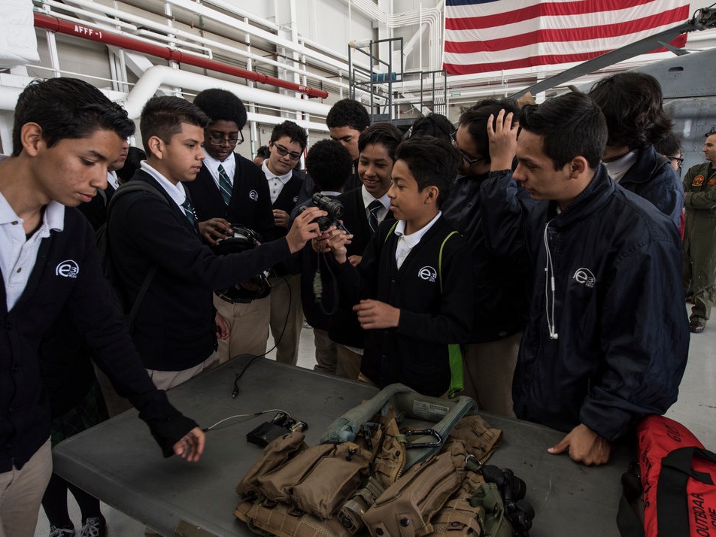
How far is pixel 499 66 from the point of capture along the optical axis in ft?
32.5

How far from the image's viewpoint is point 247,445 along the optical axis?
1.19 metres

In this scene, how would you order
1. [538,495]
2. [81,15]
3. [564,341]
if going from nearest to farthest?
1. [538,495]
2. [564,341]
3. [81,15]

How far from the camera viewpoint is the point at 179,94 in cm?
509

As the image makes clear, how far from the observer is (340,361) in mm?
2251

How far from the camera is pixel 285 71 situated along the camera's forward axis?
749 cm

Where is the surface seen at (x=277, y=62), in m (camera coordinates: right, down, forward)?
(-1.35, -3.45, 7.00)

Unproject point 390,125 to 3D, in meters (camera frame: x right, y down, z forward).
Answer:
(0.16, -0.69, 2.01)

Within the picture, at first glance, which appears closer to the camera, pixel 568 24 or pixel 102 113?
pixel 102 113

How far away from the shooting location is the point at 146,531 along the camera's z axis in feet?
5.16

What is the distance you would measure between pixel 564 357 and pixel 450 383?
440 mm

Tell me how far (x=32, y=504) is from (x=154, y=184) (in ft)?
3.30

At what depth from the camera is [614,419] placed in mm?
1022

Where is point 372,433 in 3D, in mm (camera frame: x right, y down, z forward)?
(39, 438, 1110)

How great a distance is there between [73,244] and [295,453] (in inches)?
31.7

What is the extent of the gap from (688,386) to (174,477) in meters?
3.37

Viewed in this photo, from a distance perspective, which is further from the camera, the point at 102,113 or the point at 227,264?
the point at 227,264

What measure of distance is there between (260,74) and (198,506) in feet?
23.1

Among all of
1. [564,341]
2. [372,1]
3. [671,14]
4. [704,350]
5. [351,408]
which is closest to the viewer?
[564,341]

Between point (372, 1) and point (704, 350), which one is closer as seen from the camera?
point (704, 350)

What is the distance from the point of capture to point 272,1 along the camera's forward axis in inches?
287

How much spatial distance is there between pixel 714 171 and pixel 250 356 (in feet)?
16.0

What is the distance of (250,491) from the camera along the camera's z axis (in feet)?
3.06
